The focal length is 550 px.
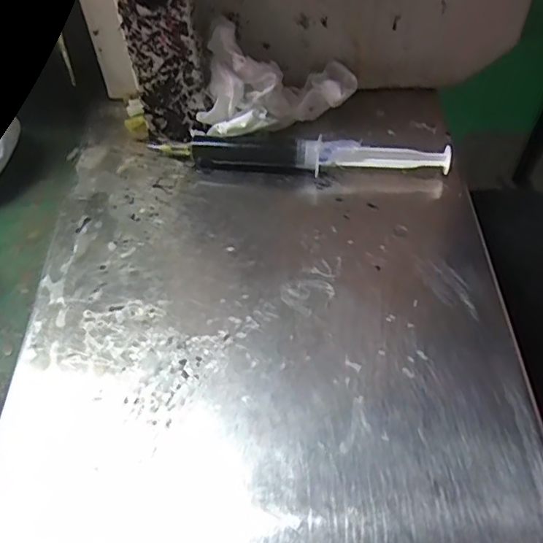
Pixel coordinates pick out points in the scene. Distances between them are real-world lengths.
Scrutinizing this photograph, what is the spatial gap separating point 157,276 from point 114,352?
0.048 m

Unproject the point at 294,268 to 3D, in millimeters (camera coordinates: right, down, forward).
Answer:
(12, -1, 287)

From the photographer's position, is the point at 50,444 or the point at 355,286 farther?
the point at 355,286

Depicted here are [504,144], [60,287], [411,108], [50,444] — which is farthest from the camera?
[504,144]

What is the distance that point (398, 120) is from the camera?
1.176 feet

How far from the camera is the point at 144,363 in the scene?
0.257m

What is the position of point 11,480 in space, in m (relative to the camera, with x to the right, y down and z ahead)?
(-0.108, 0.086, 0.227)

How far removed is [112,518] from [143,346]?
0.077 meters

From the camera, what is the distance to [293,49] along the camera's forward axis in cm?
35.0

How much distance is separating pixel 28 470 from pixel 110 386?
47 mm

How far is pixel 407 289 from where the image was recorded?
0.278m

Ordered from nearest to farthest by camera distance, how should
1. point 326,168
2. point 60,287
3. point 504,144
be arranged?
point 60,287, point 326,168, point 504,144

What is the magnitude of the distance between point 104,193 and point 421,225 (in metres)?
0.185

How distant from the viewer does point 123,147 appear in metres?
0.350

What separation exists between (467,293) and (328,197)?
9.5 centimetres

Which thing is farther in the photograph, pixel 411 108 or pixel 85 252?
pixel 411 108

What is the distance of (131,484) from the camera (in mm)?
225

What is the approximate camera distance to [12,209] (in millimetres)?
364

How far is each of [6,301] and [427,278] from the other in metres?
0.237

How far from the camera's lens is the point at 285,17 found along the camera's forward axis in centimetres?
33.2

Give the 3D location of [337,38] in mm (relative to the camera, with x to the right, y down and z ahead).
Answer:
(41, -146, 345)

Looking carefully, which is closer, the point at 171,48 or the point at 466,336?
the point at 466,336

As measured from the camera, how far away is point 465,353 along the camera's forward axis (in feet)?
0.837
